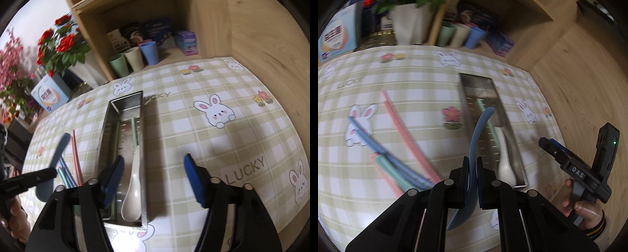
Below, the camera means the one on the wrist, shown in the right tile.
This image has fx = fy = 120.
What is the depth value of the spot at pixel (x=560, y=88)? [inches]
17.0 in

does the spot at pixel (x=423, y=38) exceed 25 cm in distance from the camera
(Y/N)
Y

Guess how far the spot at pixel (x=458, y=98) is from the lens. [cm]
27.9 cm

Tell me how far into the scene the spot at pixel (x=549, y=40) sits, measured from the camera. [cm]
36.3 cm

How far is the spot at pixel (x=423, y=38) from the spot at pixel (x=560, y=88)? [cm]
64.2 cm

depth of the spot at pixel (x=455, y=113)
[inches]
10.1 in

